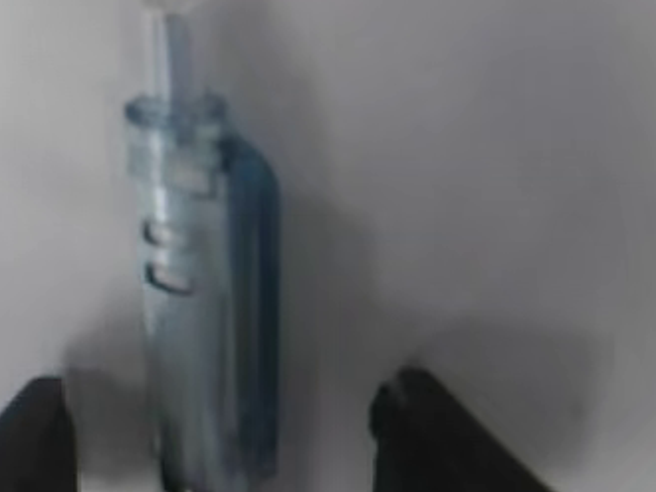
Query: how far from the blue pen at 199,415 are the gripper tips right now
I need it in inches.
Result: 0.5 inches
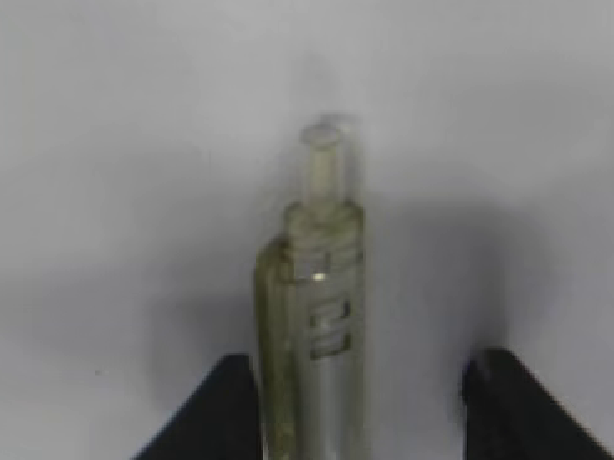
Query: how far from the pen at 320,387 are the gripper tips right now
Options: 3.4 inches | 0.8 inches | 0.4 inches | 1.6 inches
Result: 0.4 inches
